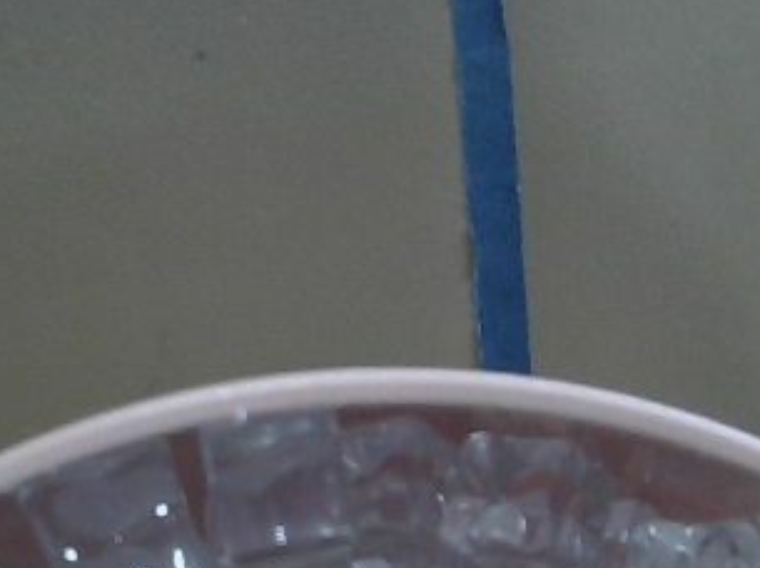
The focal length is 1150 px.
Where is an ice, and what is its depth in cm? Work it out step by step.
Position in the image: (113, 524)
Endpoints: (51, 562), (188, 511)
Size in pixels = √((188 - 51)² + (562 - 511)²) = 146 px
Actual size ≈ 2.1 cm
Distance = focal length × actual size / size in pixels = 1150 × 2.1 / 146 = 16.5 cm
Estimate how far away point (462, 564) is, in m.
0.173
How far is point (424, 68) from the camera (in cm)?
21.2
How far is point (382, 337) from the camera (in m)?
0.219
